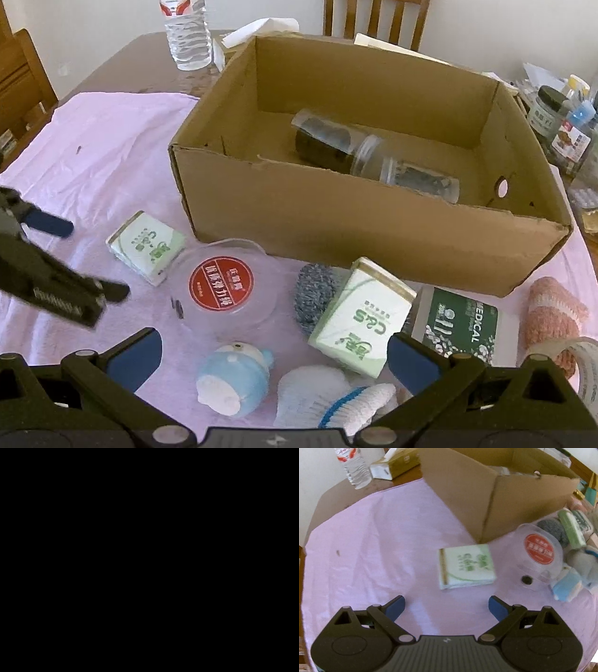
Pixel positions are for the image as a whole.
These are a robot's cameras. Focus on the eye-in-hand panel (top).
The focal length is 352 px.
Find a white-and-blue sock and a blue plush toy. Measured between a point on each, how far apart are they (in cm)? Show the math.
White-and-blue sock: pixel (334, 400), depth: about 18.0 cm
Blue plush toy: pixel (236, 381), depth: about 19.5 cm
Offset across the image: about 5.6 cm
Depth offset = 19.5 - 18.0 = 1.5 cm
Total distance = sqrt(offset across the image^2 + depth offset^2) = sqrt(5.6^2 + 1.5^2) = 5.8 cm
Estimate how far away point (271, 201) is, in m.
0.23
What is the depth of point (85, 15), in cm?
120.7
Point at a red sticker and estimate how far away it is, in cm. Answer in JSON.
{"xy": [221, 284], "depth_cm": 23.7}
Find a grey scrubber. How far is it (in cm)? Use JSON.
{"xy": [315, 296], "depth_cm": 22.9}
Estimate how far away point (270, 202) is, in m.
0.24
